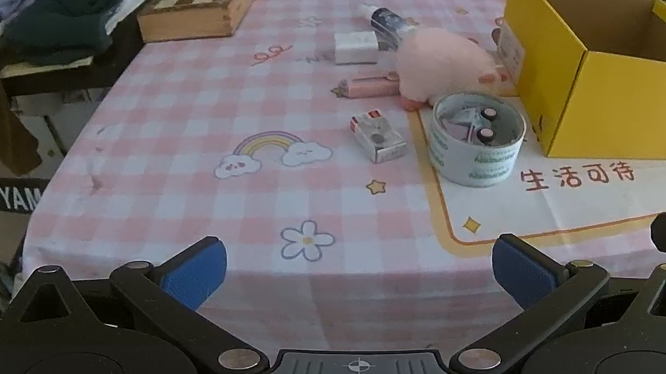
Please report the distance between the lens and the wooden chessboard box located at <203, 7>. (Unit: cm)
Approximately 52.9 centimetres.
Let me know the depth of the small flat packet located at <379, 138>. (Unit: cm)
Approximately 37.1 centimetres.
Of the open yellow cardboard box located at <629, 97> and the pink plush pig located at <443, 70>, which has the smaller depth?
The open yellow cardboard box.
